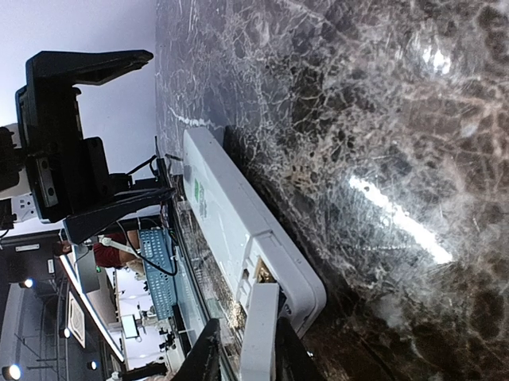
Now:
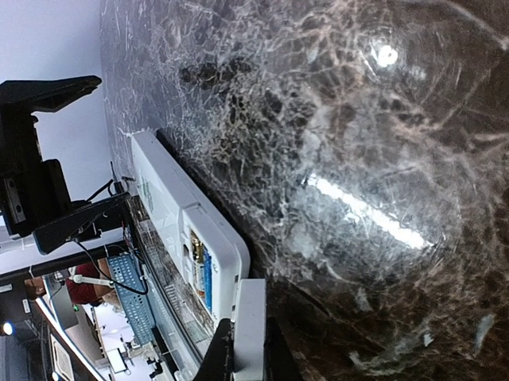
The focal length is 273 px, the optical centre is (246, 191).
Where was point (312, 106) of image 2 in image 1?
[452, 188]
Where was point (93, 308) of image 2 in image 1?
[115, 271]
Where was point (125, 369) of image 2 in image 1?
[136, 336]
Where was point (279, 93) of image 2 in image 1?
[410, 154]
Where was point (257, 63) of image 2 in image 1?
[385, 106]
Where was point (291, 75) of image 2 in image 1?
[432, 140]
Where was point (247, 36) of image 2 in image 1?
[376, 68]
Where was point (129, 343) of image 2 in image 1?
[145, 311]
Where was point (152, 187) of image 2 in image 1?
[209, 196]
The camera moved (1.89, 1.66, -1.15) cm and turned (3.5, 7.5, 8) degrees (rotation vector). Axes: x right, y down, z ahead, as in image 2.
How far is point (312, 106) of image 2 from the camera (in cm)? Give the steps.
In image 1: (452, 188)
Lens distortion: too large to triangulate
Depth ≈ 6.0 cm
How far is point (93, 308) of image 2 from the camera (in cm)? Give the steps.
In image 1: (115, 271)
Lens distortion: too large to triangulate
Depth ≈ 342.1 cm
